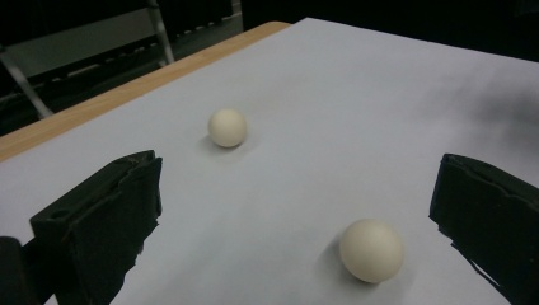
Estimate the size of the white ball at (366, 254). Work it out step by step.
Physical size ≈ 3.9 cm
Opposite edges: (350, 271), (394, 228)
Apparent size = √((394 - 350)² + (271 - 228)²) = 62 px
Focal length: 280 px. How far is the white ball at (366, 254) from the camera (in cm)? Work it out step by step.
Depth = focal length × physical size / apparent size = 280 × 3.9 / 62 = 17.6 cm
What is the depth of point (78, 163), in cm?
28.3
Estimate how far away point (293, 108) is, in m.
0.340
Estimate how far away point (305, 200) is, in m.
0.237
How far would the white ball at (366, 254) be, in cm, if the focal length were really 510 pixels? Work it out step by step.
Depth = focal length × physical size / apparent size = 510 × 3.9 / 62 = 32.1 cm
